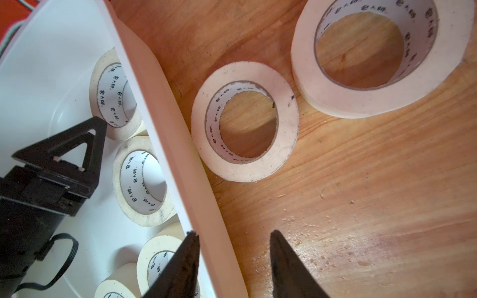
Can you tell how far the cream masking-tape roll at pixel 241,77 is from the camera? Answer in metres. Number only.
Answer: 0.171
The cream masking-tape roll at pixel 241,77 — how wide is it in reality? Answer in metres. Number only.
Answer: 0.115
